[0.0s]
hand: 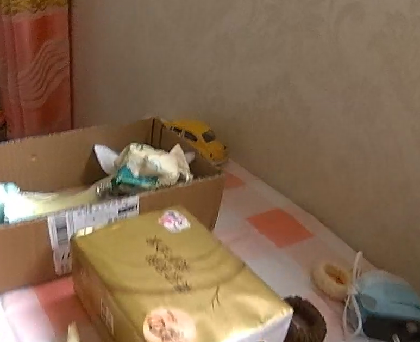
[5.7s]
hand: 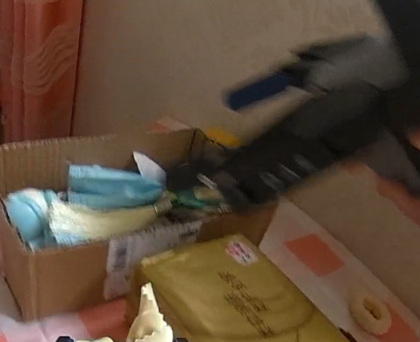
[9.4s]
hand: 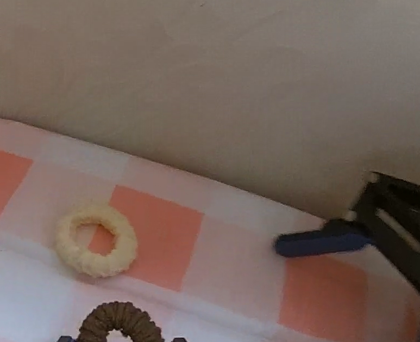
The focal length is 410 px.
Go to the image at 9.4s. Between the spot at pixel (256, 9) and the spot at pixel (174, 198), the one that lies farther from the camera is the spot at pixel (174, 198).
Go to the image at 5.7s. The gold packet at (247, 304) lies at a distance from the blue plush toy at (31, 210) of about 17.2 centimeters.
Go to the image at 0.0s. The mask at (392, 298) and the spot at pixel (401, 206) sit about 10.9 centimeters from each other.
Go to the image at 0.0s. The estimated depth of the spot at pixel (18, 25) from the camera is 77.7 centimeters.
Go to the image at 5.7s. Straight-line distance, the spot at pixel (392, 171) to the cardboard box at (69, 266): 20.5 centimeters.
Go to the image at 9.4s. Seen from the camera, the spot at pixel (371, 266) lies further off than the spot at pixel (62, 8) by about 5.3 centimeters.
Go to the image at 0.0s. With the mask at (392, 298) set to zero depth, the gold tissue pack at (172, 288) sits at -6.3 centimeters.
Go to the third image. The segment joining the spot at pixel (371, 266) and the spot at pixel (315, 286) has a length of 5.1 centimeters.
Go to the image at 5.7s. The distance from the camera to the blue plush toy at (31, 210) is 28.4 centimeters.
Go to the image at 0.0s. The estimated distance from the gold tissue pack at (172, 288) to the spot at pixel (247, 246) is 16.2 centimeters.
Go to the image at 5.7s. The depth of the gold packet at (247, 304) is 24.4 centimeters.
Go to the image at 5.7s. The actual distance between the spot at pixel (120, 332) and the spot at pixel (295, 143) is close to 18.7 centimeters.
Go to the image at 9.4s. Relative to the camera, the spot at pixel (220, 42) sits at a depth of 20.9 centimeters.
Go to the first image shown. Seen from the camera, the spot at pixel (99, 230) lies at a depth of 28.4 centimeters.
